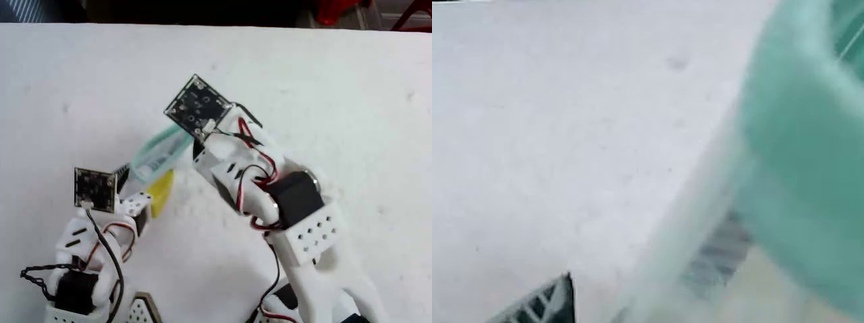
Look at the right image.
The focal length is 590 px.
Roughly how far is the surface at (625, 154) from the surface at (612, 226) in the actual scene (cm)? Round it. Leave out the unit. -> 5
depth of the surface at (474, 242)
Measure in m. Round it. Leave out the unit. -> 0.29
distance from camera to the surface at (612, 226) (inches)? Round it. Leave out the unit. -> 12
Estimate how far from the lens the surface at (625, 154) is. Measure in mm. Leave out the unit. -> 337
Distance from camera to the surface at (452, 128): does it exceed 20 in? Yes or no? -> no
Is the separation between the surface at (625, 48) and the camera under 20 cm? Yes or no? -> no
